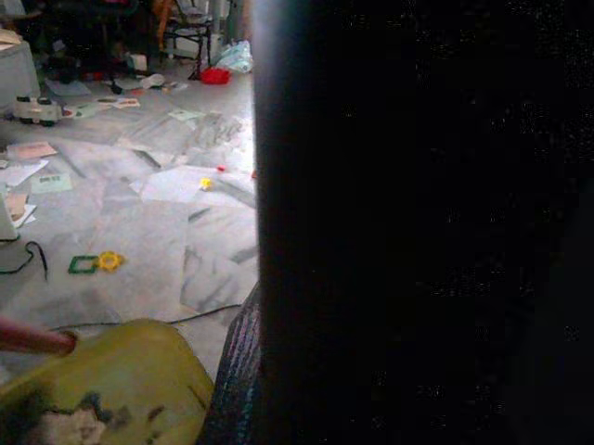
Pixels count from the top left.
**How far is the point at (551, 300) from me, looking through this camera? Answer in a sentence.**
Measured from the camera, the point at (551, 300) is 5.6 centimeters away.

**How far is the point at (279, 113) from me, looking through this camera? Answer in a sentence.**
Measured from the camera, the point at (279, 113) is 4.8 centimeters away.

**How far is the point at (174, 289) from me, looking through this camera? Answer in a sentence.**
Measured from the camera, the point at (174, 289) is 104.1 centimeters away.

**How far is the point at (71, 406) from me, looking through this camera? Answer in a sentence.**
Measured from the camera, the point at (71, 406) is 46.7 centimeters away.

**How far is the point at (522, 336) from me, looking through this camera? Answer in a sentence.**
Measured from the camera, the point at (522, 336) is 5.8 centimeters away.

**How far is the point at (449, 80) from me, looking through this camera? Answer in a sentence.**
Measured from the camera, the point at (449, 80) is 4.7 centimeters away.

